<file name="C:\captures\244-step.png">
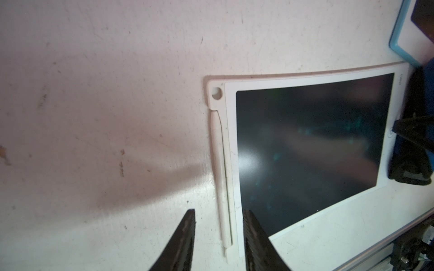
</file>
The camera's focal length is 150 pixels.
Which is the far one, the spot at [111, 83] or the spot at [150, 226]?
spot at [150, 226]
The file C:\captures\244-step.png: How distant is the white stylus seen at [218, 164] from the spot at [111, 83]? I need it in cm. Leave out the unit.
8.9
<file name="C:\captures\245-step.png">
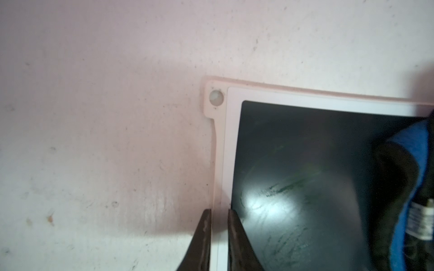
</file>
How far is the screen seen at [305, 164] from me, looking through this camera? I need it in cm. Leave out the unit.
9.7
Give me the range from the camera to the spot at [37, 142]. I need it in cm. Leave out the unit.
8.4
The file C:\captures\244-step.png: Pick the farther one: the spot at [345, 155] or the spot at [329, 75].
spot at [345, 155]
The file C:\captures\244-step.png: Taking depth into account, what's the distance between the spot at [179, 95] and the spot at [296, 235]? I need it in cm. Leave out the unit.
19.5
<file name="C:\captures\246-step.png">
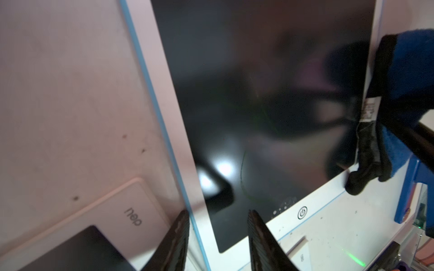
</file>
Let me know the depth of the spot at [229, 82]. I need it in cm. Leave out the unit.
8.4
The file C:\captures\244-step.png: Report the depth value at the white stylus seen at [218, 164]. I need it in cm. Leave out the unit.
12.4
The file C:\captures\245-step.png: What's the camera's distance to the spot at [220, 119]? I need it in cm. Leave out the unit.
8.8
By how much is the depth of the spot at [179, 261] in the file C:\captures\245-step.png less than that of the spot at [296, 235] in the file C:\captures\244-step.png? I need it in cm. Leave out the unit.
7.6
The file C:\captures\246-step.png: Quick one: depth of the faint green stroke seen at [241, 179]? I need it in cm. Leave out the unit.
10.4
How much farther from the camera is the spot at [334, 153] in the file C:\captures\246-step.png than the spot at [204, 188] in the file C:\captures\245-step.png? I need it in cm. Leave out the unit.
5.1
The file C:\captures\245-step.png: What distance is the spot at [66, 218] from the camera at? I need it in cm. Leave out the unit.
9.2
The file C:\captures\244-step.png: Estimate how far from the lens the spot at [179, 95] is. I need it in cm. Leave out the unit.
10.5
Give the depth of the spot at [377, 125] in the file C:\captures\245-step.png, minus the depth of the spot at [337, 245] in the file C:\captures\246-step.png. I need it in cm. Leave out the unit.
-11.0
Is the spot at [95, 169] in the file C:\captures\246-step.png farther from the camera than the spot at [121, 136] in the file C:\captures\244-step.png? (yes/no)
no
